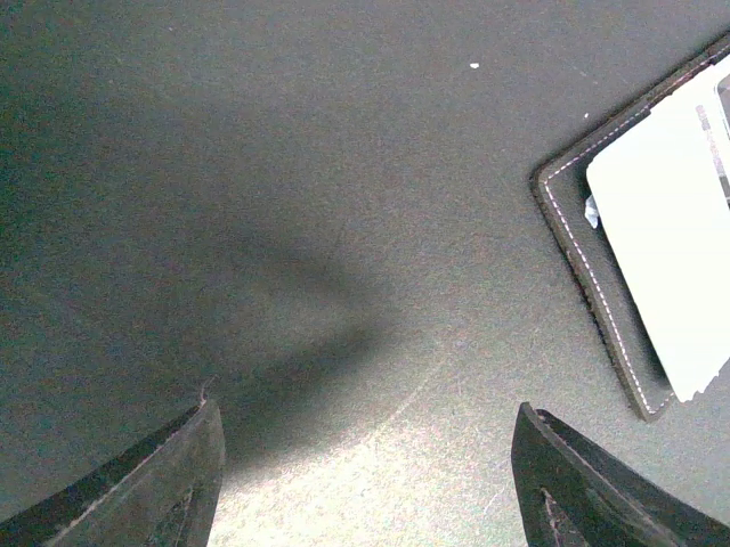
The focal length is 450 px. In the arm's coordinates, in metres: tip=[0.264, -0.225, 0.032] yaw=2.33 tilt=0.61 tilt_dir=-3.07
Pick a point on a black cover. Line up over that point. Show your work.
Black cover: pixel (561, 188)
Spot straight below the gripper: (330, 402)
Offset right in the image ≈ 0.078 m
Offset up in the image ≈ 0.064 m
Image right, in the arm's axes = (cos(yaw), sin(yaw)) = (cos(2.33), sin(2.33)) = (-0.688, 0.725)
Image up, in the arm's axes = (-sin(yaw), cos(yaw)) = (-0.725, -0.688)
Move = offset right * image right + offset up * image up = 0.078 * (-0.688, 0.725) + 0.064 * (-0.725, -0.688) = (-0.100, 0.013) m
Target = tip + move = (0.264, -0.225) + (-0.100, 0.013) = (0.164, -0.212) m
Distance to move = sqrt((-0.100)^2 + 0.013^2) = 0.101 m
Already lined up (within 0.02 m)? 0.101 >= 0.02, so no
